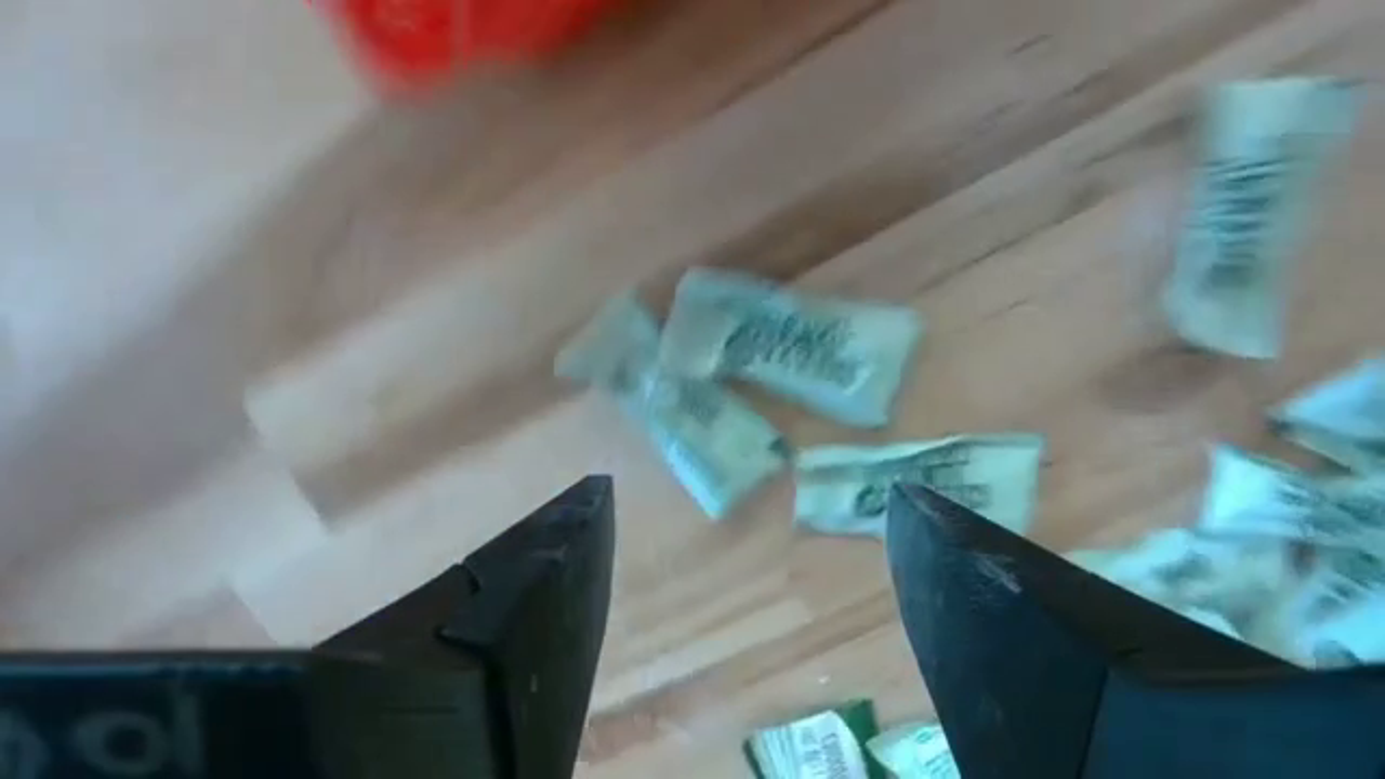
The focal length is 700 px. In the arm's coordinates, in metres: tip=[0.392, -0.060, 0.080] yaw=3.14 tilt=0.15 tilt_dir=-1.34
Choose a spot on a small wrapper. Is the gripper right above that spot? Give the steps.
Small wrapper: pixel (819, 347)
Going straight down, the gripper lands at: (747, 410)
Gap right in the picture ~ 0.018 m
Gap up in the picture ~ 0.017 m
Picture right, in the arm's axes = (cos(yaw), sin(yaw)) = (cos(3.14), sin(3.14)) = (-1.000, 0.002)
Picture up, in the arm's axes = (-sin(yaw), cos(yaw)) = (-0.002, -1.000)
Move = gap right * picture right + gap up * picture up = 0.018 * (-1.000, 0.002) + 0.017 * (-0.002, -1.000) = (-0.018, -0.017) m
Target = tip + move = (0.392, -0.060) + (-0.018, -0.017) = (0.374, -0.077) m
Distance to move = sqrt((-0.018)**2 + (-0.017)**2) = 0.025 m
Lined up (within 0.02 m)? 0.025 >= 0.02, so no
